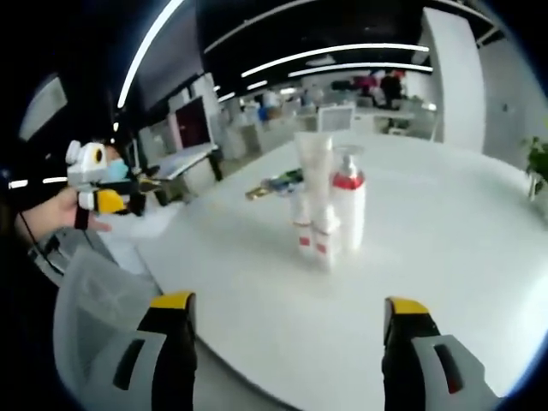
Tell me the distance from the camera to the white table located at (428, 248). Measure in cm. 23.8 centimeters
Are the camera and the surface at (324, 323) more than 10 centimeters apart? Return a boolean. true
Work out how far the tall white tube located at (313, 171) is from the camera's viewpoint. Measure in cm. 24.9 centimeters
